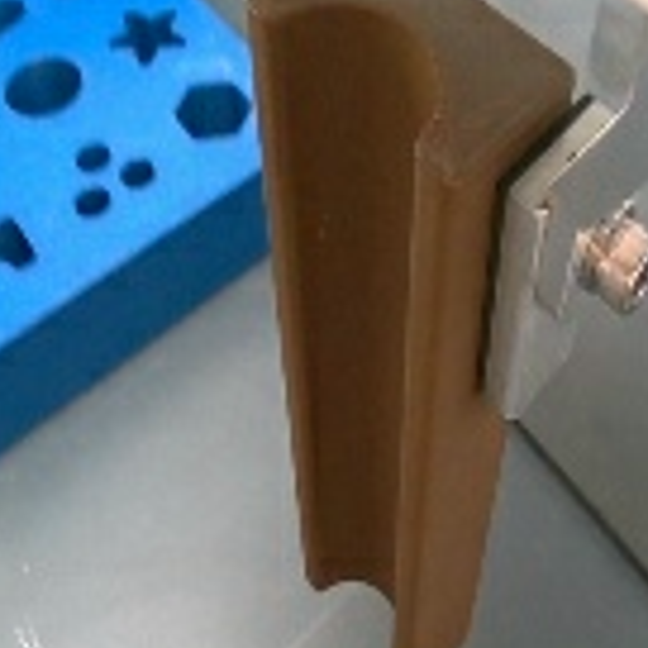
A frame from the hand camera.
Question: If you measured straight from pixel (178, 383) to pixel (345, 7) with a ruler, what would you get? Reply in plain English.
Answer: approx 12 in

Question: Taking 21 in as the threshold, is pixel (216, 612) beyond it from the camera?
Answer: Nope

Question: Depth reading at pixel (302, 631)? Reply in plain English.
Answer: The depth is 13 in.

